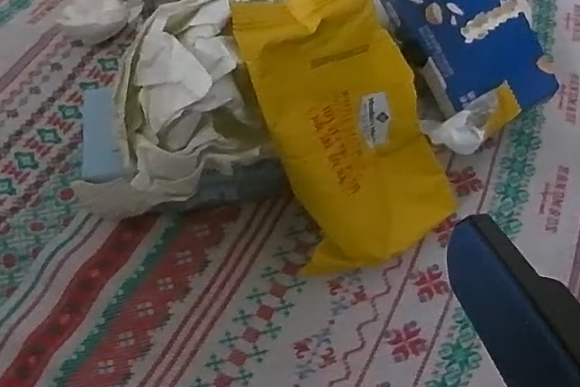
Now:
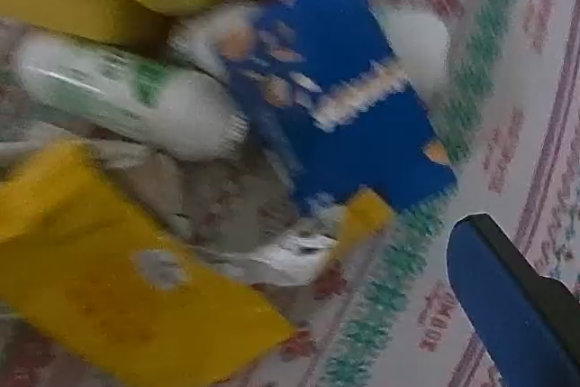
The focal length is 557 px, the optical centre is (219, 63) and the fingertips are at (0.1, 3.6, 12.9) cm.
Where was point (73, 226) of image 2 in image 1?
[331, 47]
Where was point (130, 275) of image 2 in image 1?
[350, 121]
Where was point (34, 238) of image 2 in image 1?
[303, 48]
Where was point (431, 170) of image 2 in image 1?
[543, 79]
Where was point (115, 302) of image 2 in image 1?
[340, 142]
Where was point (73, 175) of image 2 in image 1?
out of view
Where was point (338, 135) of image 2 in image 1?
[478, 49]
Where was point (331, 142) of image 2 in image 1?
[473, 54]
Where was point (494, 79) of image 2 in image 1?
[553, 55]
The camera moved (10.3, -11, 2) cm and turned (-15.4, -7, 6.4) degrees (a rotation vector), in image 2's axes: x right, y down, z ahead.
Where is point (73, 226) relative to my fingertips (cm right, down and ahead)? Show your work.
In image 1: (331, 47)
Lens distortion: large, but it mostly cancels out here
Corrected for the turn = (331, 47) rotated by (15.4, 7, -6.4) degrees = (400, -129)
Parallax in y = -129 − 226 = -355 px
Pixels from centre = -129 − 63 = -192 px
Depth = (focal length × move down − pixels from centre × move ahead) / parallax = (557 × (-11) − (-192) × 2) / (-355) = (-6127 − (-384)) / (-355) = -5743 / (-355) = 16.2 cm
Right of the camera ≈ -4.5 cm
Down from the camera ≈ 5.0 cm
From the fingertips = (right, down, depth) − fingertips = (-4.5, 5.0, 16.2) − (0.1, 3.6, 12.9) = (-4.6, 1.4, 3.3) cm
Would closing now pinch that exact spot? no
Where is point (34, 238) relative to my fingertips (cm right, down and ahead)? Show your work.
In image 1: (303, 48)
Lens distortion: large, but it mostly cancels out here
Corrected for the turn = (303, 48) rotated by (15.4, 7, -6.4) degrees = (369, -123)
Parallax in y = -123 − 238 = -361 px
Pixels from centre = -123 − 63 = -186 px
Depth = (focal length × move down − pixels from centre × move ahead) / parallax = (557 × (-11) − (-186) × 2) / (-361) = (-6127 − (-372)) / (-361) = -5755 / (-361) = 15.9 cm
Right of the camera ≈ -5.7 cm
Down from the camera ≈ 5.4 cm
From the fingertips = (right, down, depth) − fingertips = (-5.7, 5.4, 15.9) − (0.1, 3.6, 12.9) = (-5.8, 1.8, 3.0) cm
Would closing now pinch that exact spot? no
